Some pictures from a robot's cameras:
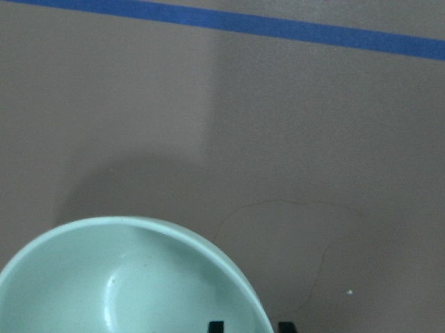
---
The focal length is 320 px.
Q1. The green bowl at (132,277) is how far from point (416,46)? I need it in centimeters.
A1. Somewhere around 20.0cm.

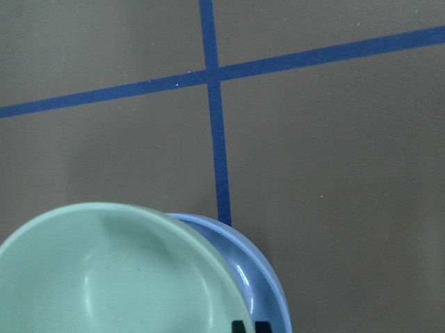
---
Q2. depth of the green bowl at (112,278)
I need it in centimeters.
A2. Close to 18.8cm.

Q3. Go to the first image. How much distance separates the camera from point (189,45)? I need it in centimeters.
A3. Roughly 18.1cm from the viewpoint.

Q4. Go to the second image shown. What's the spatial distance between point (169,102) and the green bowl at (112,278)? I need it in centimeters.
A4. Close to 12.8cm.

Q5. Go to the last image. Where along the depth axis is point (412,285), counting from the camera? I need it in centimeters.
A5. About 19.6cm.

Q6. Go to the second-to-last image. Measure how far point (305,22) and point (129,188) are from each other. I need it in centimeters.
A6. I'd say 13.6cm.

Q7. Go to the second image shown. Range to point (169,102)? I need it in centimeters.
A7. Somewhere near 24.1cm.

